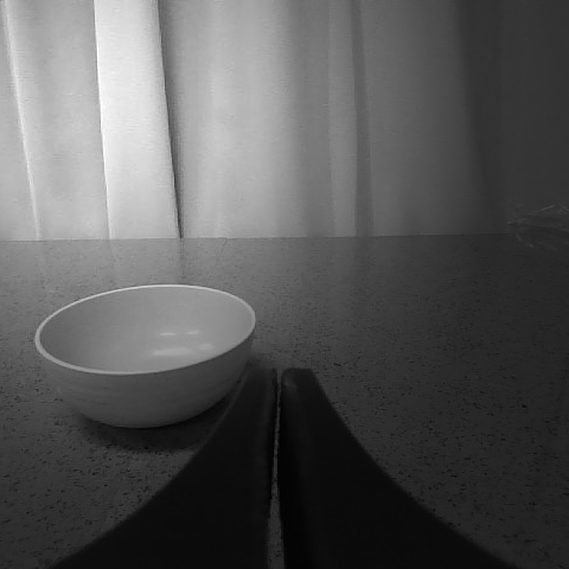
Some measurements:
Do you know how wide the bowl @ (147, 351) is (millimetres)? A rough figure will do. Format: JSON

{"estimate_mm": 118}

